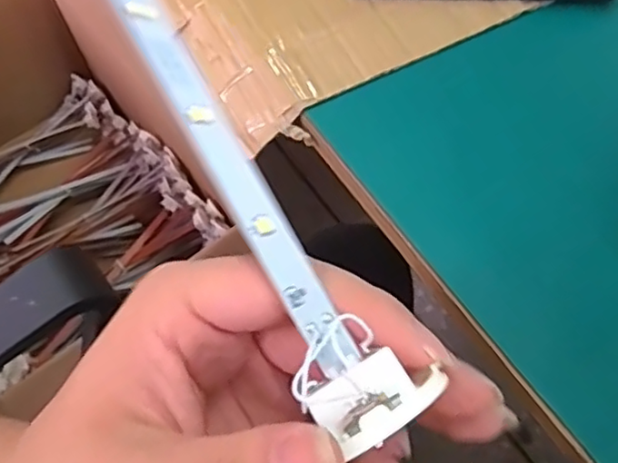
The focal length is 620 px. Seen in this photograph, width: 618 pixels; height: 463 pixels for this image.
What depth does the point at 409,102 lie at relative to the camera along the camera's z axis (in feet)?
1.131

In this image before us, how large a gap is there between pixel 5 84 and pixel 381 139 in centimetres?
106.3

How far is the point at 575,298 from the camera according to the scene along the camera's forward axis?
0.314 metres

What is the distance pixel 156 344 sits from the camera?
166mm

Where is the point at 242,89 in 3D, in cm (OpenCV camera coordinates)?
(-3.8, -8.1, 35.3)

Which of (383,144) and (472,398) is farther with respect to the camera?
(383,144)

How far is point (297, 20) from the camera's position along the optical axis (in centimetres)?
36.0

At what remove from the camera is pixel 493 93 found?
13.70 inches

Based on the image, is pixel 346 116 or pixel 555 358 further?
pixel 346 116

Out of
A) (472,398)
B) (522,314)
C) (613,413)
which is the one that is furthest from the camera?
(522,314)

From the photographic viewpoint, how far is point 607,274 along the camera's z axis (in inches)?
12.22

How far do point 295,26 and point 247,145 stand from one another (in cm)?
7.5

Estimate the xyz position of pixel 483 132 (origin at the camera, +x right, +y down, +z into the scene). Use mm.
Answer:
(98, -56, 345)

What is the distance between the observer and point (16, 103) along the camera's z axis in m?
1.208

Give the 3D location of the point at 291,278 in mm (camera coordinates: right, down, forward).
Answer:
(-4, 11, 154)

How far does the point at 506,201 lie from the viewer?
1.104 feet

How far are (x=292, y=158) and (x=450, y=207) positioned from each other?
0.091m

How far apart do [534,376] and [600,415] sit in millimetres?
34

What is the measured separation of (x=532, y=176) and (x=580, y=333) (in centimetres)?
8.7

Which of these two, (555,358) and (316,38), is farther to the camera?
(316,38)

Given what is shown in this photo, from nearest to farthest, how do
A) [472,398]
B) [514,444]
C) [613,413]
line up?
[472,398] < [613,413] < [514,444]

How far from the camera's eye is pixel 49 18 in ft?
3.694

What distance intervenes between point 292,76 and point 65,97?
0.975m
